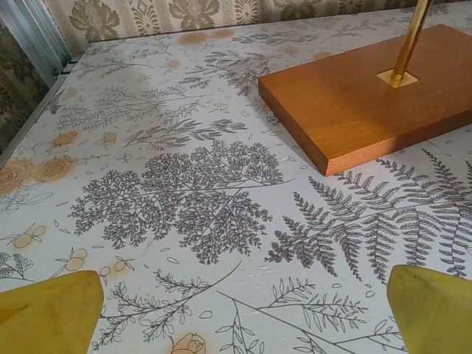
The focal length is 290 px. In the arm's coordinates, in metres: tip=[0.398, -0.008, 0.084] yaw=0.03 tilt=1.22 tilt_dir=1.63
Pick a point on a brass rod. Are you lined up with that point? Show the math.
Brass rod: pixel (408, 37)
Spot straight below the gripper: (256, 339)
Offset right in the image ≈ 0.130 m
Offset up in the image ≈ 0.189 m
Image right, in the arm's axes = (cos(yaw), sin(yaw)) = (cos(0.03), sin(0.03)) = (1.000, 0.030)
Image up, in the arm's axes = (-sin(yaw), cos(yaw)) = (-0.030, 1.000)
Move = offset right × image right + offset up × image up = 0.130 × (1.000, 0.030) + 0.189 × (-0.030, 1.000) = (0.124, 0.193) m
Goal = tip + move = (0.398, -0.008) + (0.124, 0.193) = (0.522, 0.185) m
Distance to move = √(0.124² + 0.193²) = 0.229 m
Lined up (within 0.02 m)? 0.229 ≥ 0.02, so no
